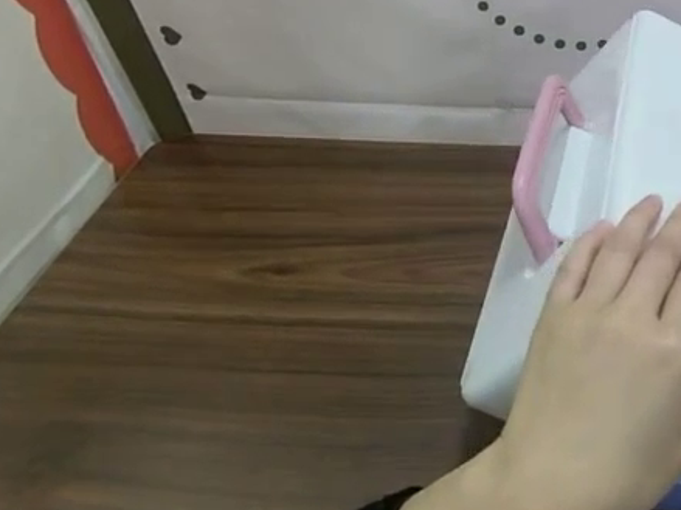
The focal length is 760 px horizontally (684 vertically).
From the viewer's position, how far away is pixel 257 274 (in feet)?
2.085

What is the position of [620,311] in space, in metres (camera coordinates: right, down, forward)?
(0.094, 0.024, 0.257)

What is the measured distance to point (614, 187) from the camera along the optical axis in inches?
12.54

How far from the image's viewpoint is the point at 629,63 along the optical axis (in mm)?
378

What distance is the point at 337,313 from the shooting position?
0.585 metres

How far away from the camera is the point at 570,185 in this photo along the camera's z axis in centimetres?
38.6

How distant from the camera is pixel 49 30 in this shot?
2.150ft

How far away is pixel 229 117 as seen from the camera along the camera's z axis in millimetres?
759

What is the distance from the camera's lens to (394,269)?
60.7 cm

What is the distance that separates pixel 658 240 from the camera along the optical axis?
27.7cm
